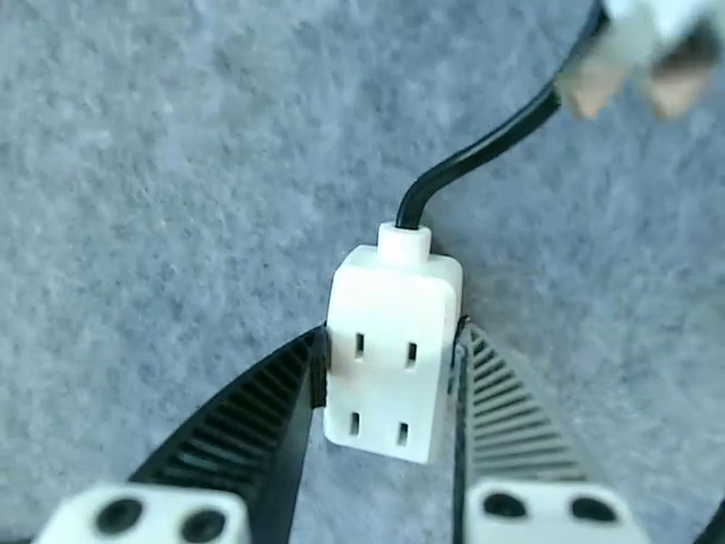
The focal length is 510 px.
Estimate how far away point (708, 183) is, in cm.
11.4
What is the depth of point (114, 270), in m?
0.153
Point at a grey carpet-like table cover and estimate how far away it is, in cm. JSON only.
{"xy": [148, 170], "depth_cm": 13.9}
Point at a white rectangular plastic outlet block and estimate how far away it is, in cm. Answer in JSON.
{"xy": [395, 297], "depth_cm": 11.8}
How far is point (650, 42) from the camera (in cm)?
6.3
